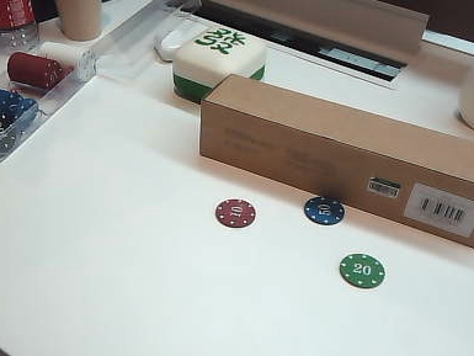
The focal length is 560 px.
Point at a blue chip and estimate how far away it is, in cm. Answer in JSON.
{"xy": [323, 211], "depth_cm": 54.3}
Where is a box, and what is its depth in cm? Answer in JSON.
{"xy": [432, 181], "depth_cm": 49.4}
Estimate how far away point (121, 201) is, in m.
0.548
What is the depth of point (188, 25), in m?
0.810
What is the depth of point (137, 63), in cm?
73.8
